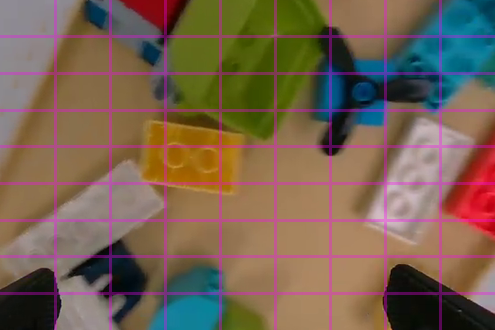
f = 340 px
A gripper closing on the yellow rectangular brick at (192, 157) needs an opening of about 3.3 centimeters.
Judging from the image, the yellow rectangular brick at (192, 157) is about 5.0 centimeters long.
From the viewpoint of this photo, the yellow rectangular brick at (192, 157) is 17.7 centimeters away.
